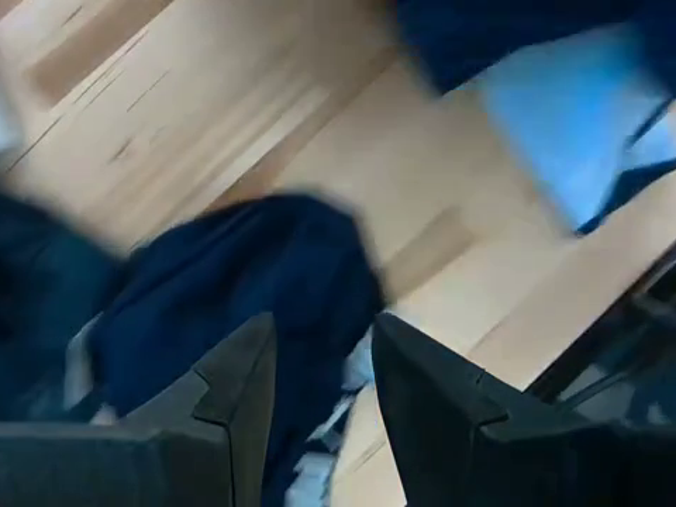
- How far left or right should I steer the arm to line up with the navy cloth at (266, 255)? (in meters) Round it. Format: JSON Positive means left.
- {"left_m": 0.02}
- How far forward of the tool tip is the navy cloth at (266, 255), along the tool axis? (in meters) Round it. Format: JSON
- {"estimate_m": 0.10}
